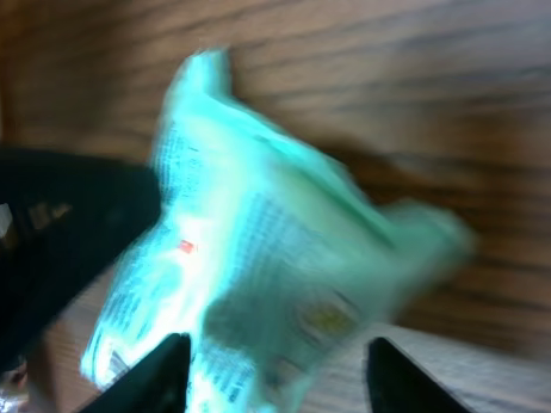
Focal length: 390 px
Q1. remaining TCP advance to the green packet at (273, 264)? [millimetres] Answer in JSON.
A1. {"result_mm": 7}

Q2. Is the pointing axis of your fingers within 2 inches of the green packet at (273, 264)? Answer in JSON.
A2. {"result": true}

